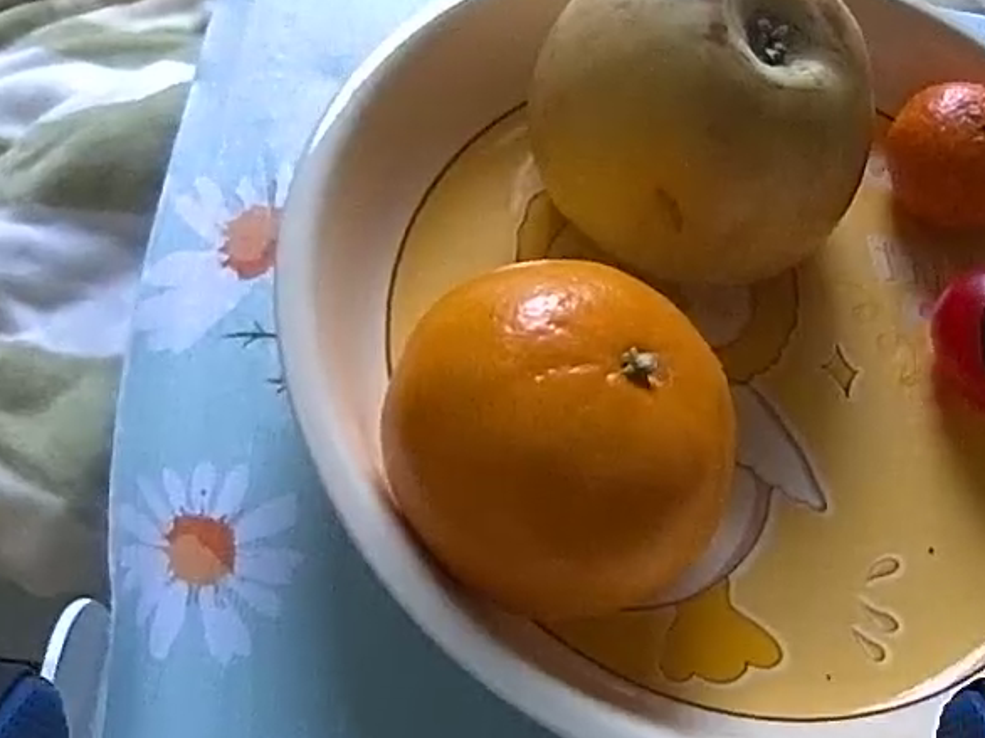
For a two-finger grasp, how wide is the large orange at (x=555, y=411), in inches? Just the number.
2
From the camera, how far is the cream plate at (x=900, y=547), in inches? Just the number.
8
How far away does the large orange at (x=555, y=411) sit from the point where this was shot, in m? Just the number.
0.15
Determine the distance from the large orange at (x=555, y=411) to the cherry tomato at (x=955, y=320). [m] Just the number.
0.10
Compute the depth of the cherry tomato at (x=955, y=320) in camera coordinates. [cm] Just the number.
20
